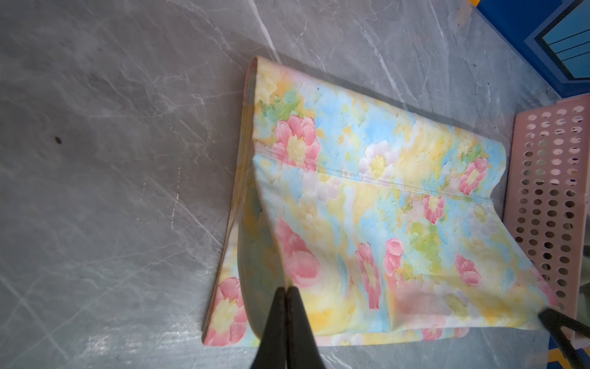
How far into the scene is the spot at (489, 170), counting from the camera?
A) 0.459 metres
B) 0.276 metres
B
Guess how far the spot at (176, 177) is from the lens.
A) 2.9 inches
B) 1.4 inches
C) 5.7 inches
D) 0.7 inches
C
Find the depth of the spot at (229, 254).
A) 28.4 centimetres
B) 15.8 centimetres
B
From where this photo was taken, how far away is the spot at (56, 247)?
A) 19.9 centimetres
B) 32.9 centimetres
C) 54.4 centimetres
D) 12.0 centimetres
D
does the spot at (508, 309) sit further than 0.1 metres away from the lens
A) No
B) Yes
B
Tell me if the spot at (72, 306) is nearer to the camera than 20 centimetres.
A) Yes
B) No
A
